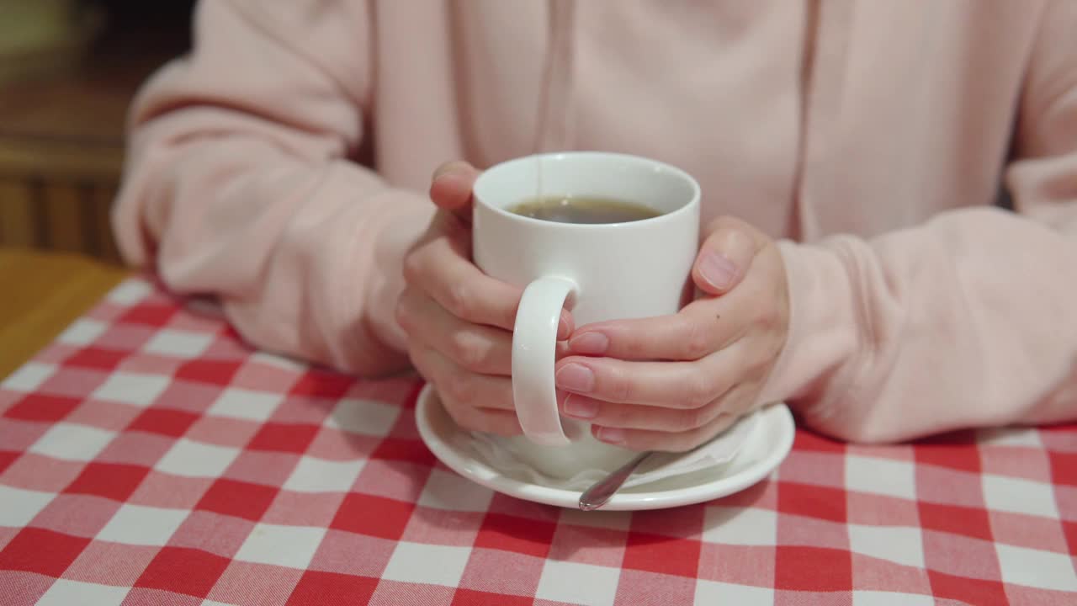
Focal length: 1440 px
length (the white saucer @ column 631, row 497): 0.143 metres
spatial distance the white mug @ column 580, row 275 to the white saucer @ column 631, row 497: 0.091 metres
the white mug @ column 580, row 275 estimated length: 0.124 metres
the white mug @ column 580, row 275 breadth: 0.083 metres
